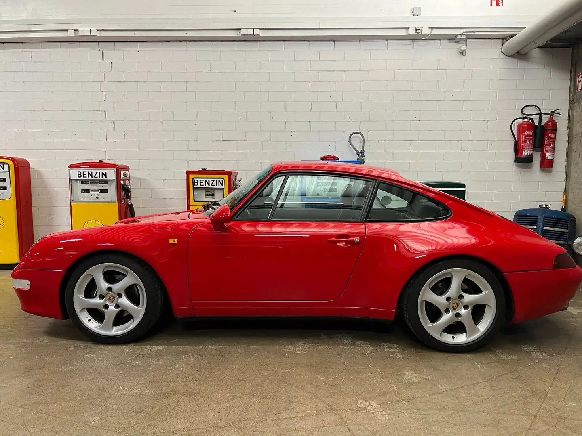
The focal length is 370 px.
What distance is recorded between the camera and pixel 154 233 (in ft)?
8.30

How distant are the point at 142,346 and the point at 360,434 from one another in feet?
5.18

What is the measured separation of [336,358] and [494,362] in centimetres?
100

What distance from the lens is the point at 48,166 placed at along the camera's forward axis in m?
5.45

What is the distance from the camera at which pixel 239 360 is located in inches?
93.3

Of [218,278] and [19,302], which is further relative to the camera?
[19,302]

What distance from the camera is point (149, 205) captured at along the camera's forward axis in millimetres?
5480

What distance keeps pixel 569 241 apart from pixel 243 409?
465 cm

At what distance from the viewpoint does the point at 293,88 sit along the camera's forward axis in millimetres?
5301

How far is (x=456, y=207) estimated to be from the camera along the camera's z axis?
2.56 m

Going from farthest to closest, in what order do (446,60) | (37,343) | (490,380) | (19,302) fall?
(446,60) → (19,302) → (37,343) → (490,380)

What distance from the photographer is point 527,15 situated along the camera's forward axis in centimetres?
505

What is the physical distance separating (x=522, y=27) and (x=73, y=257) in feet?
19.6

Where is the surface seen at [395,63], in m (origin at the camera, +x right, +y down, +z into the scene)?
(1.46, -2.16, 5.22)

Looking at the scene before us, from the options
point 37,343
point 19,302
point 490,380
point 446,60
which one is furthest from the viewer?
point 446,60

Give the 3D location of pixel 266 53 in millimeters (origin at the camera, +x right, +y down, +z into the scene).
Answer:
(-344, -2320, 5262)

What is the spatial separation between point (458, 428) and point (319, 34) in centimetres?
487

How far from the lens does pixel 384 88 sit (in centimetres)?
527

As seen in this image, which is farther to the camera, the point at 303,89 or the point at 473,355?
the point at 303,89

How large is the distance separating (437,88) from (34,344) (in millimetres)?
5385

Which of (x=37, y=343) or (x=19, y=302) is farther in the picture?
(x=19, y=302)

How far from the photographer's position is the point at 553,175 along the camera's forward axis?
17.1ft

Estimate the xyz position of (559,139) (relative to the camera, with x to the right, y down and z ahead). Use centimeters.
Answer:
(371, -108, 518)
